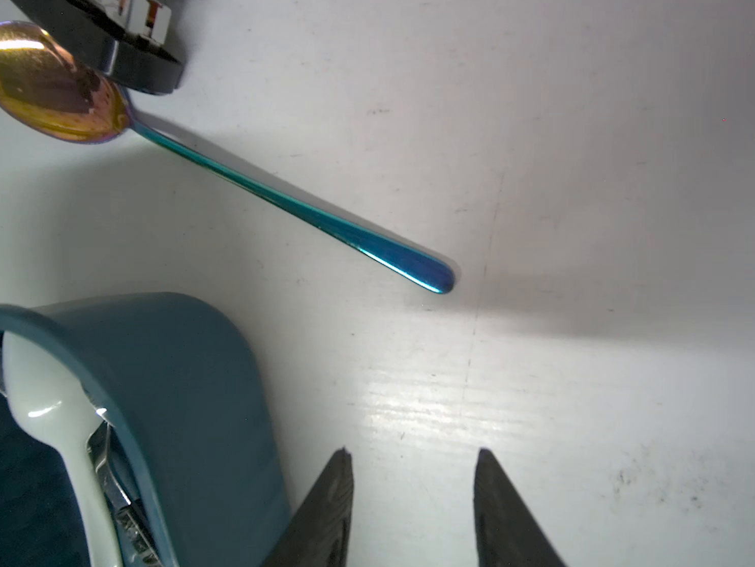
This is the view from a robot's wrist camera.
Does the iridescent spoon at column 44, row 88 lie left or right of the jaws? left
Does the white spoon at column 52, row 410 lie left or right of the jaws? left
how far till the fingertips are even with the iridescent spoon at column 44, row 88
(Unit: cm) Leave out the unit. 8.8
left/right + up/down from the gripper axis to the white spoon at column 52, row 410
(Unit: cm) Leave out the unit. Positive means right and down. (-17.0, 4.0)
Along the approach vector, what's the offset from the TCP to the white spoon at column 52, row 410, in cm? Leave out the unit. 5.6
